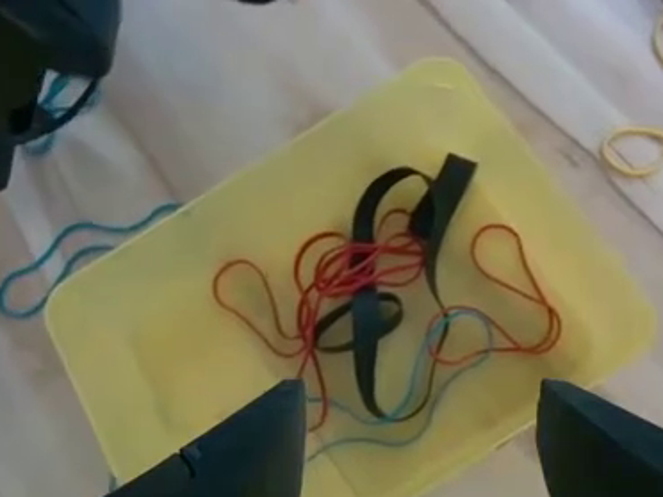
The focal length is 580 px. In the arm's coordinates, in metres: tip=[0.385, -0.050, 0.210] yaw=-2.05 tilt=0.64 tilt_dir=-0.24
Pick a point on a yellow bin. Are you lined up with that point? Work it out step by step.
Yellow bin: pixel (168, 364)
Spot straight below the gripper: (465, 449)
Error right in the picture ≈ -0.174 m
Error up in the picture ≈ 0.049 m
Picture right, in the arm's axes = (cos(yaw), sin(yaw)) = (cos(-2.05), sin(-2.05)) = (-0.461, -0.887)
Picture up, in the arm's axes = (-sin(yaw), cos(yaw)) = (0.887, -0.461)
Move = error right × picture right + error up × picture up = -0.174 × (-0.461, -0.887) + 0.049 × (0.887, -0.461) = (0.124, 0.132) m
New position = tip + move = (0.385, -0.050) + (0.124, 0.132) = (0.509, 0.082) m
Distance to move = √(0.124² + 0.132²) = 0.181 m
Lined up (within 0.02 m)? 0.181 ≥ 0.02, so no
